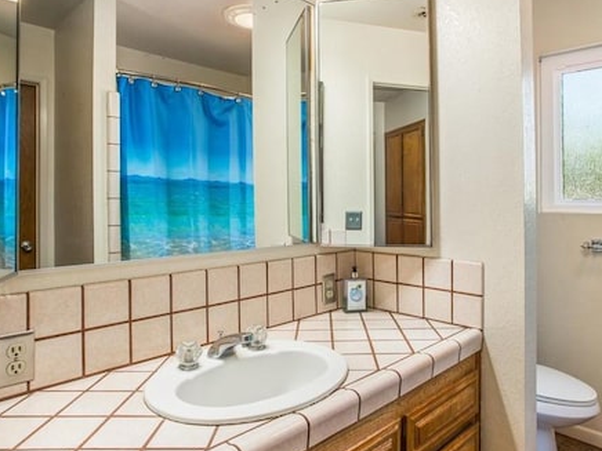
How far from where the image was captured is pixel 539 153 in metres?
2.18

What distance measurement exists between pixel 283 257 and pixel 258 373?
1.40 feet

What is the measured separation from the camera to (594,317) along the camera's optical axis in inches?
77.6

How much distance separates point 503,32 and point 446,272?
2.59 ft

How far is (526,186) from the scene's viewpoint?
119 cm

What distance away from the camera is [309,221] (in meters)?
1.55

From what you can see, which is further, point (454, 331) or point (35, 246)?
point (454, 331)

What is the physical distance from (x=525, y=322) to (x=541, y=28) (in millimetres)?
1759

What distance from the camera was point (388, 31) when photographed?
1.45 meters

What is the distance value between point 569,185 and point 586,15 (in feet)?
2.87

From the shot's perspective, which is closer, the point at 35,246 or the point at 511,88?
the point at 35,246

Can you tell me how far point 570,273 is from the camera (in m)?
2.05

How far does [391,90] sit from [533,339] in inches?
38.0

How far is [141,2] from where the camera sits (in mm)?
1138

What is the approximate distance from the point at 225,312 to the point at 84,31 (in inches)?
32.9

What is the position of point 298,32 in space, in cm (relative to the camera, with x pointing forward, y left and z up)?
(149, 0, 72)

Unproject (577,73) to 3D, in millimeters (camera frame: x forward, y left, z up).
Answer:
(2039, -1487, 815)

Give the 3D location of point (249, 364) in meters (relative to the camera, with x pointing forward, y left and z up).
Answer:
(1.12, 0.13, -0.37)

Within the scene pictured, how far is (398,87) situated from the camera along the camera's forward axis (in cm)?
143

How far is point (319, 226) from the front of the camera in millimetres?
1555

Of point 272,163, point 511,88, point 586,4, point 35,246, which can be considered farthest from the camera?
point 586,4

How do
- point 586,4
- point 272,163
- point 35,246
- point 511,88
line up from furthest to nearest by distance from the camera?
point 586,4, point 272,163, point 511,88, point 35,246
